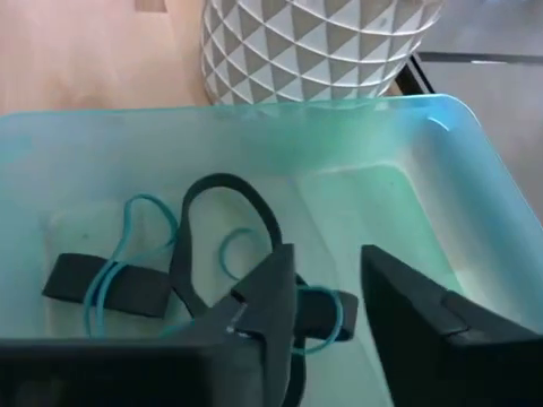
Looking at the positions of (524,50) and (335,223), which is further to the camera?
(524,50)

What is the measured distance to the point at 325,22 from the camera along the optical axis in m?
0.162

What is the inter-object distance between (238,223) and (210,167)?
1.41 inches

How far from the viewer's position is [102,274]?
167 mm

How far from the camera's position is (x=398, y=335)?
0.076 meters

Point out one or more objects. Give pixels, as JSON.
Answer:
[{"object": "black band", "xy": [224, 215]}, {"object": "blue band", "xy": [135, 244]}]

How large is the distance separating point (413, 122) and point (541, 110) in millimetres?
2284

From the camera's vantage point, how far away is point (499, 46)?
2161mm

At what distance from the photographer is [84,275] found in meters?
0.172

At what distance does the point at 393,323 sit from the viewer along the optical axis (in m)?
0.079

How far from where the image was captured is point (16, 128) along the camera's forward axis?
0.145 meters

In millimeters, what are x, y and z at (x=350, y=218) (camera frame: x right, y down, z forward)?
(53, 10, 244)

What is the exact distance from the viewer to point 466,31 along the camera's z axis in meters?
2.146

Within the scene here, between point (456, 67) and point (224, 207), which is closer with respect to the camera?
point (224, 207)

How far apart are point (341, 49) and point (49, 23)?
202 mm

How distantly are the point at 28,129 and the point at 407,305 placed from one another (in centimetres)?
15.0

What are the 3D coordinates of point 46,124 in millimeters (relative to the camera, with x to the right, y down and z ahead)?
(-87, -31, 150)

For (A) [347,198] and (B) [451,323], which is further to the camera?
(A) [347,198]
